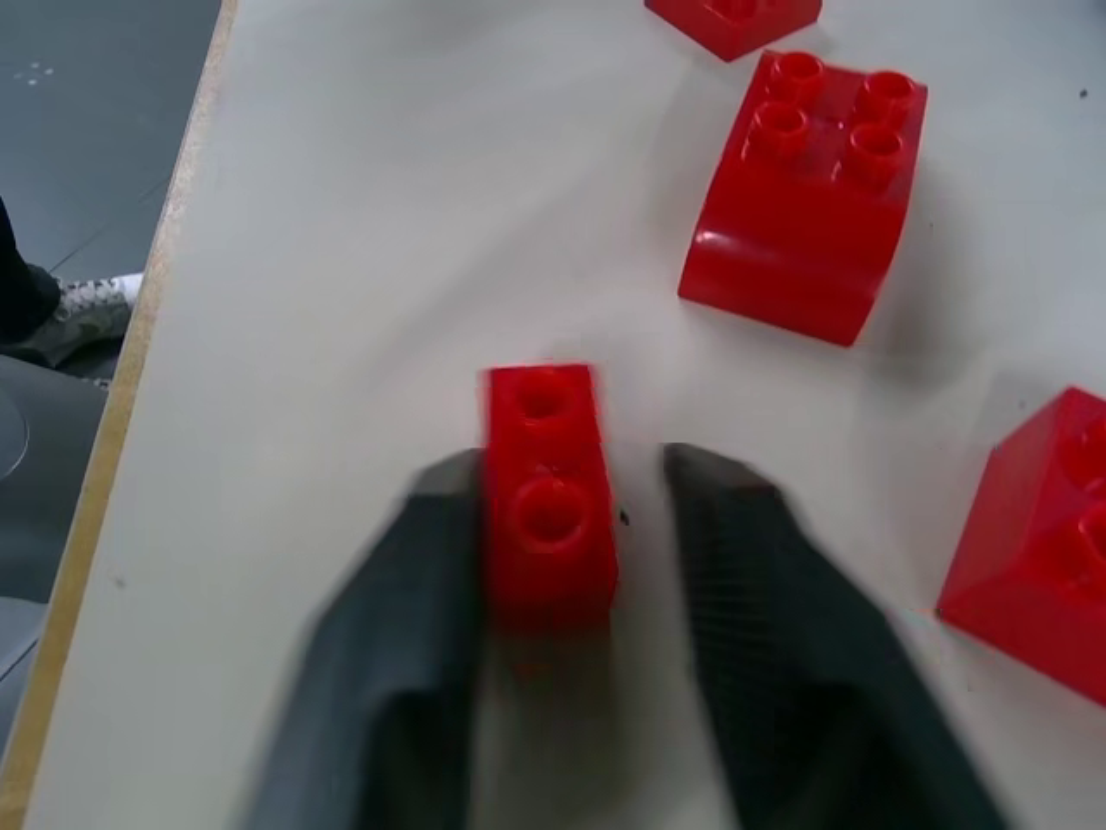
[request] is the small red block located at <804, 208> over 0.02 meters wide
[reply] Yes
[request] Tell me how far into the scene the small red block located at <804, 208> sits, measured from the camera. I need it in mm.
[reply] 110 millimeters
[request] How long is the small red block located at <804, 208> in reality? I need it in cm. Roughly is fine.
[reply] 5 centimeters
